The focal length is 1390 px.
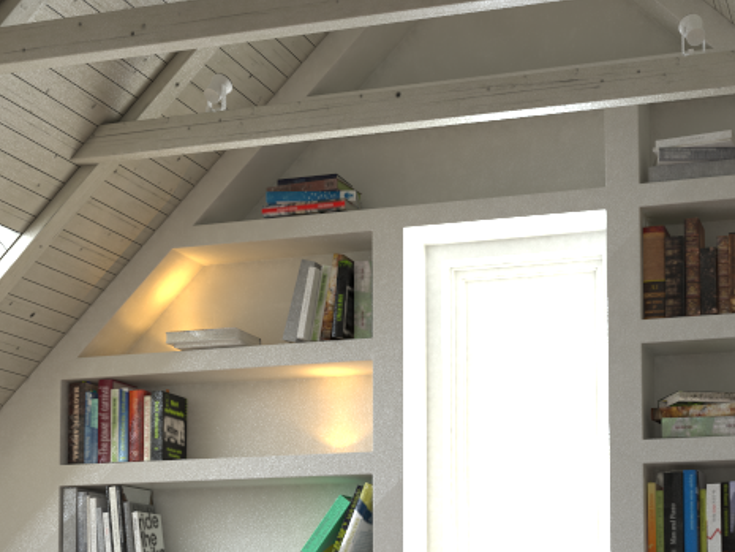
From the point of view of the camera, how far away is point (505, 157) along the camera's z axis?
4.30 m

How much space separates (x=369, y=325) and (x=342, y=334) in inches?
3.3

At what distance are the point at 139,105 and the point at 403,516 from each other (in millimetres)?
1327

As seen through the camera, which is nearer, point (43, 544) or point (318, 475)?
point (318, 475)

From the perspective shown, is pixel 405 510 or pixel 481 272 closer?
pixel 405 510

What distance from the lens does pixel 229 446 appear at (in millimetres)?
4416

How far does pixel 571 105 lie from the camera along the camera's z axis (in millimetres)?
3472

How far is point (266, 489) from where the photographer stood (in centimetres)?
434

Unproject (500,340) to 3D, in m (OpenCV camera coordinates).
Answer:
(0.41, 0.20, 4.34)

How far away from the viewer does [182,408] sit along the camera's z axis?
4451 mm

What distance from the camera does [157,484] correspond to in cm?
432

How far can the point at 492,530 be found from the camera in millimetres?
4206

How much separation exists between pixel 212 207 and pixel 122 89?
0.60 meters

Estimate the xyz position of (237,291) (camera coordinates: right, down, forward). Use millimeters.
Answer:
(-407, 56, 4528)

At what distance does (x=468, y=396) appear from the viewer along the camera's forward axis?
4278 millimetres

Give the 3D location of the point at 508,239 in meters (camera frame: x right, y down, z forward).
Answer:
(0.42, -0.11, 4.24)

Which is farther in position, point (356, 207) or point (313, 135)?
point (356, 207)

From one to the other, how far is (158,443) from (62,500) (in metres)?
0.37

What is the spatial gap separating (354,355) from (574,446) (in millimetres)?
721

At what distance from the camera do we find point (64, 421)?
444 cm

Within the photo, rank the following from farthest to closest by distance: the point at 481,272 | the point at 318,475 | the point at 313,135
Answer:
the point at 481,272, the point at 318,475, the point at 313,135

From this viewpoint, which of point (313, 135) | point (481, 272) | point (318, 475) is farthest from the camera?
point (481, 272)

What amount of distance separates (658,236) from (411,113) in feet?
2.62
